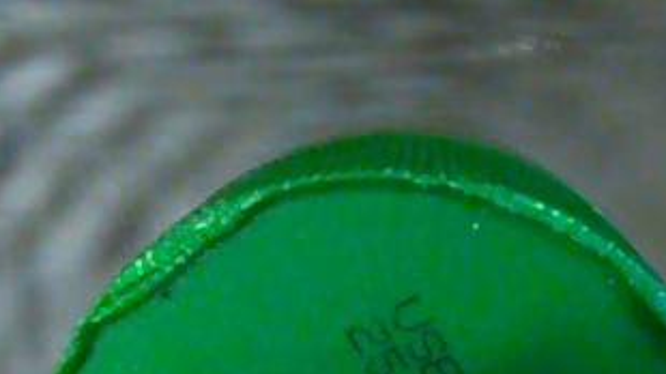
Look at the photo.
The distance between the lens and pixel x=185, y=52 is 18.9 cm.
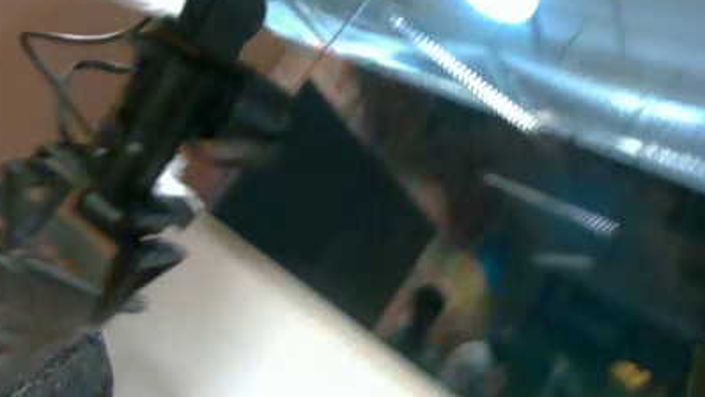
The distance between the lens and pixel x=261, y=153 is 48.9 cm.
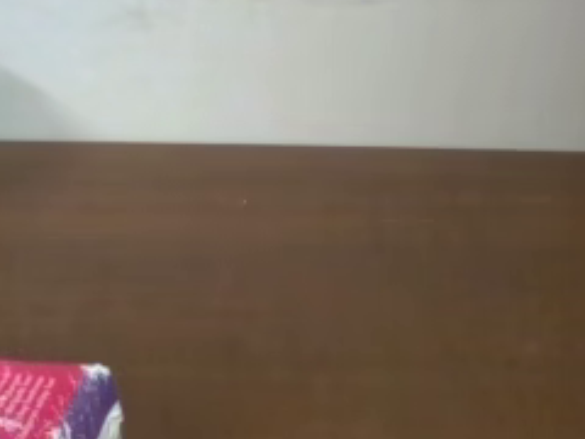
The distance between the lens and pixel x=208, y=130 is 62.9 cm.
